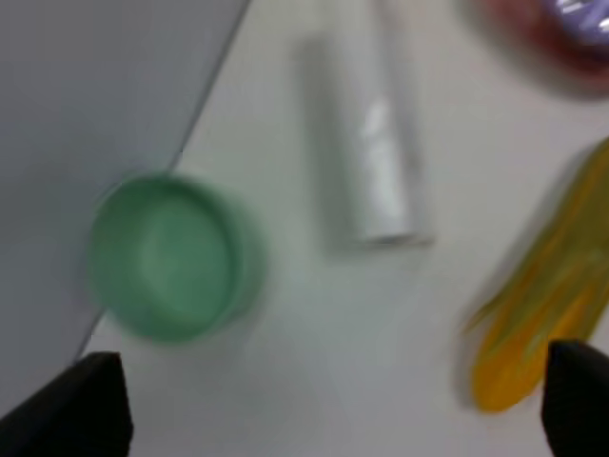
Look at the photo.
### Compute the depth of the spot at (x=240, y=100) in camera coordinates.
40.6 centimeters.

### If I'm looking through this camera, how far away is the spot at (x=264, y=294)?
38.2 centimeters.

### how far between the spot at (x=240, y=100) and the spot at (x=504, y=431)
26.9 centimeters.

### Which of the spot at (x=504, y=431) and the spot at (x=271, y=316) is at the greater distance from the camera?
The spot at (x=271, y=316).

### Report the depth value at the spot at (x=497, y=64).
35.3 centimeters.

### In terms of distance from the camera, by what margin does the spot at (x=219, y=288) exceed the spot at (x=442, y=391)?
5.4 centimeters.

